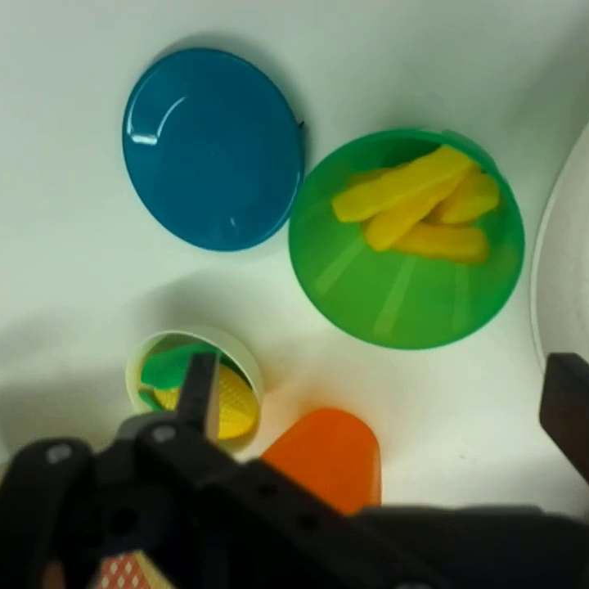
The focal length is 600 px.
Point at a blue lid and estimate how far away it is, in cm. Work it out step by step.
Location: (213, 148)
Edges: (161, 58), (265, 239)
Apparent span = √((265 - 161)² + (239 - 58)²) = 209 px
True span ≈ 9.5 cm
Depth = focal length · true span / apparent span = 600 · 9.5 / 209 = 27.3 cm
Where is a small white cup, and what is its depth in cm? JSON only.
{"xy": [136, 369], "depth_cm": 32.2}
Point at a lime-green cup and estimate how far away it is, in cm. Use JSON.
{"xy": [406, 295], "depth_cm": 22.8}
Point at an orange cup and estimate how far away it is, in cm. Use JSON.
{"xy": [336, 457], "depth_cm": 28.1}
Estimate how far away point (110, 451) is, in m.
0.119
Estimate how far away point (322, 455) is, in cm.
27.8
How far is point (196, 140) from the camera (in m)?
0.285
